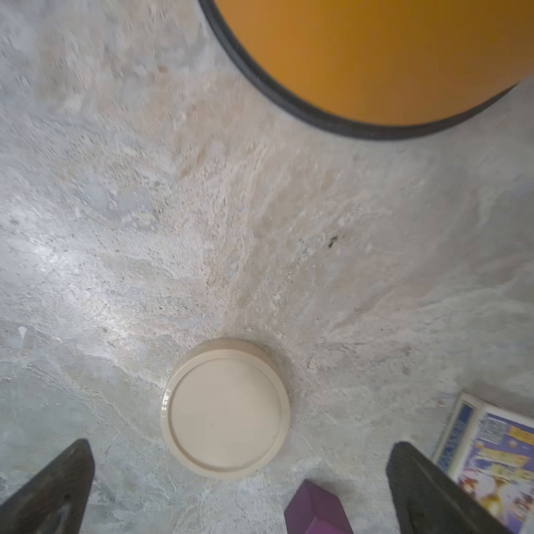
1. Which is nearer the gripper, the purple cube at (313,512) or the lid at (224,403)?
The lid
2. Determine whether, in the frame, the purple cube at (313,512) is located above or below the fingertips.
Below
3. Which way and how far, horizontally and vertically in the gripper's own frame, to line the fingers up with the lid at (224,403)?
Left 0.4 inches and down 2.4 inches
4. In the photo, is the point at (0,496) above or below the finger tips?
Below
